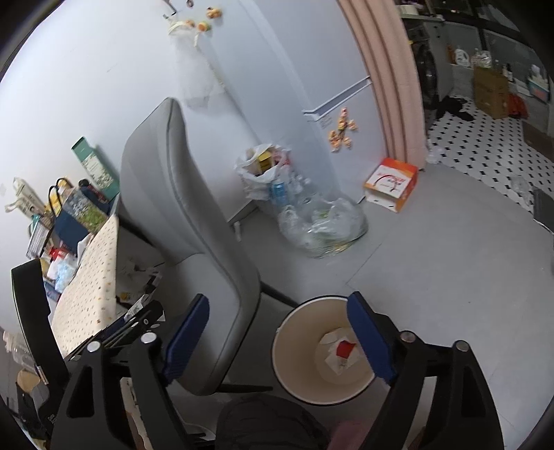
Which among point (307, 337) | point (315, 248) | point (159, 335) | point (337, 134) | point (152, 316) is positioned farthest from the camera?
point (315, 248)

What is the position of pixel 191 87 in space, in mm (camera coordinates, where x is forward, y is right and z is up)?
(797, -421, 743)

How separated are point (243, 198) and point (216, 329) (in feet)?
3.199

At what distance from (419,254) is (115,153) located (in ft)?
4.951

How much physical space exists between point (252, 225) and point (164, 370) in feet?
4.283

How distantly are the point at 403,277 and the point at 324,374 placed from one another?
20.00 inches

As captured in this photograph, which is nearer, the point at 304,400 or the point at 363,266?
the point at 304,400

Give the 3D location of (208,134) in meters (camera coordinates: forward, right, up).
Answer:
(1.019, -0.374, 0.561)

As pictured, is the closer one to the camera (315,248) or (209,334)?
(209,334)

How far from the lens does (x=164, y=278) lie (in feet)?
2.324

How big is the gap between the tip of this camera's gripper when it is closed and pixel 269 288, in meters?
0.593

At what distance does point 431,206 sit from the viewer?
86.6cm

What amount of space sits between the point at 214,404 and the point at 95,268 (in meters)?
0.804

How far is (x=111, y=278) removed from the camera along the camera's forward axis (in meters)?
0.343

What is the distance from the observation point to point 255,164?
1079 mm

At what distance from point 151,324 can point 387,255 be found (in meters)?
0.919

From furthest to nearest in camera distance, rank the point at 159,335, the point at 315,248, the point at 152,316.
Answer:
1. the point at 315,248
2. the point at 152,316
3. the point at 159,335

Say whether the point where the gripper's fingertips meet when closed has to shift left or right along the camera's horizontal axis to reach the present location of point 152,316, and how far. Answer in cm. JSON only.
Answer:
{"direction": "left", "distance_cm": 12.5}

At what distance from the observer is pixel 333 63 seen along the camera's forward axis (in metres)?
0.598

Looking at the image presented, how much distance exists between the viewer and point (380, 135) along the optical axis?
36.92 inches

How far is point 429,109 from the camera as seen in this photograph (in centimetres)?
118.1

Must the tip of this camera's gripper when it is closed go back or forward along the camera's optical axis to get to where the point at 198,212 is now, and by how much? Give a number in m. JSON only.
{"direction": "forward", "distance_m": 0.233}

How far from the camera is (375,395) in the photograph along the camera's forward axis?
0.550 metres

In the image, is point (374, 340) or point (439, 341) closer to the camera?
point (374, 340)

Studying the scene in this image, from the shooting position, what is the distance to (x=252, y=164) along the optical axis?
1.079m

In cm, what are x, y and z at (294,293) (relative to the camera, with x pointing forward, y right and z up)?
(95.5, 8.2, -25.8)

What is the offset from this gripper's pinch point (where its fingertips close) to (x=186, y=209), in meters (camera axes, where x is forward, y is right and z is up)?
(0.215, -0.158, 0.085)
